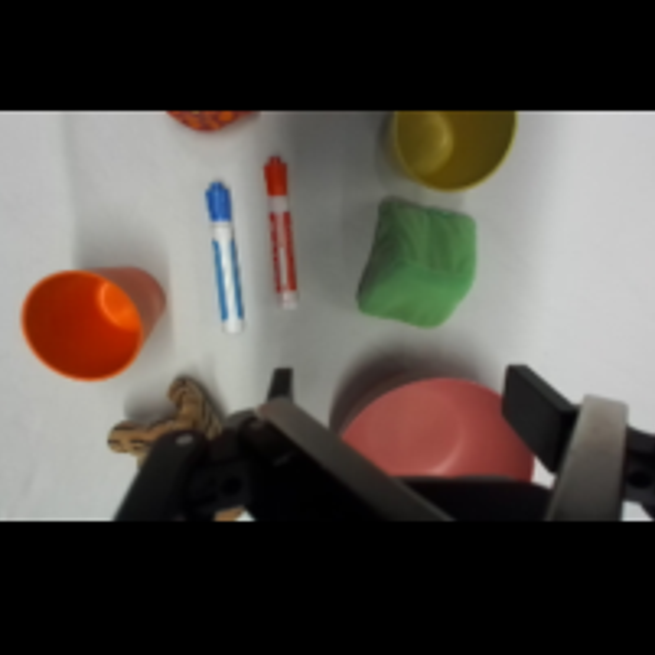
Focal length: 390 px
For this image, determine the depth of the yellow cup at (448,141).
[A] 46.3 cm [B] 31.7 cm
[B] 31.7 cm
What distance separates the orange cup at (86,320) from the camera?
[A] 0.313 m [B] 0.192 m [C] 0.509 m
[A] 0.313 m
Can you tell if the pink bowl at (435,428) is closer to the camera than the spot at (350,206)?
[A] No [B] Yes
[A] No
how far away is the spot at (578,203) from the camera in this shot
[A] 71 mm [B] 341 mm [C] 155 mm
[B] 341 mm
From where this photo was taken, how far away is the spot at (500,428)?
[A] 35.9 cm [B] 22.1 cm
[A] 35.9 cm
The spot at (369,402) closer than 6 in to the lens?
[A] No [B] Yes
[A] No
